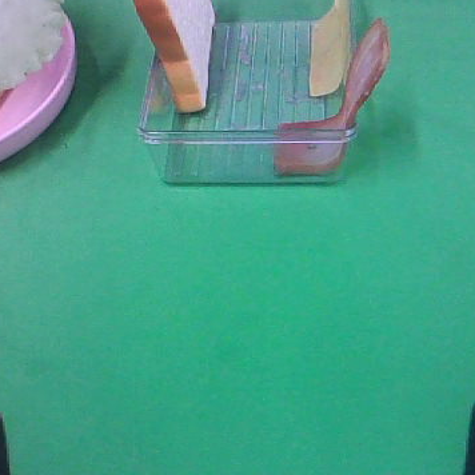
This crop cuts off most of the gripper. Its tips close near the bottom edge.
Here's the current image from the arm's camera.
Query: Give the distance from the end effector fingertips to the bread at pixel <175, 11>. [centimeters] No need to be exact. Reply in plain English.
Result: The distance from the fingertips to the bread at pixel <175, 11> is 36 cm.
